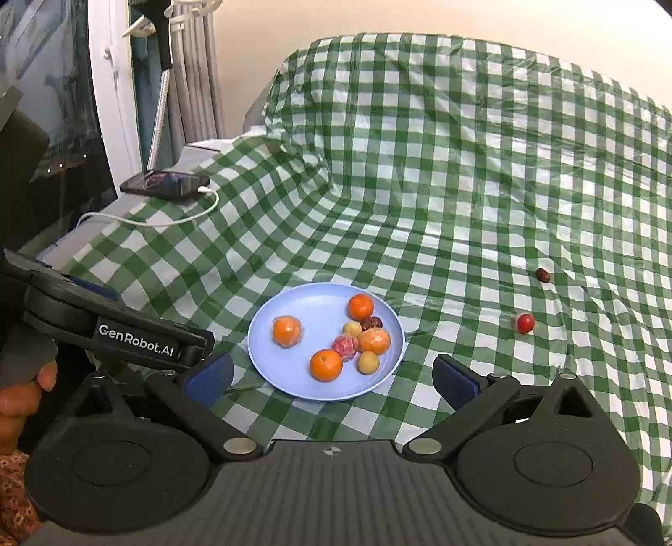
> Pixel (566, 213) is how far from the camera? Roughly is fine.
533 mm
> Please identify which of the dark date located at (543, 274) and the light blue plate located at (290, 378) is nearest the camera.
the light blue plate
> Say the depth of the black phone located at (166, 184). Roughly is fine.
434 mm
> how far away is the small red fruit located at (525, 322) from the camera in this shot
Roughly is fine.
396 mm
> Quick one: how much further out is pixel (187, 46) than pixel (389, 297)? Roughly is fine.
246 mm
